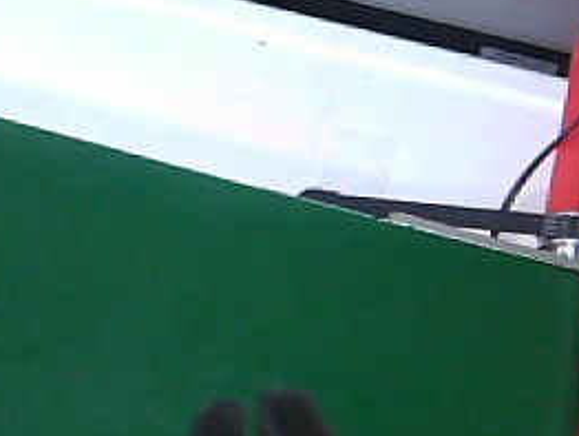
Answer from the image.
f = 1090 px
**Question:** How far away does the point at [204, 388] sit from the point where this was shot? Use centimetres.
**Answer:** 35.3 centimeters

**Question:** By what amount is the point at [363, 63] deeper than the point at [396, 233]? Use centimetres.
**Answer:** 14.7 centimeters

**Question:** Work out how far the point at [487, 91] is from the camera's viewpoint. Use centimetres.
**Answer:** 53.3 centimeters

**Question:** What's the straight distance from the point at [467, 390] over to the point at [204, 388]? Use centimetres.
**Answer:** 8.5 centimeters

